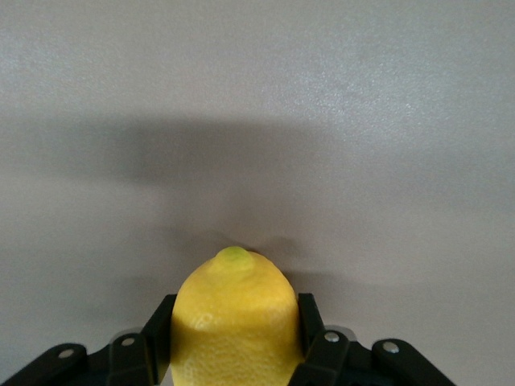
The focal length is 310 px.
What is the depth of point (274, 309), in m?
0.125
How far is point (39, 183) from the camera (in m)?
0.165
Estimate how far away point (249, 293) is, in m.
0.127
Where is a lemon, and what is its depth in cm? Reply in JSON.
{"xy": [235, 315], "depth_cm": 12.0}
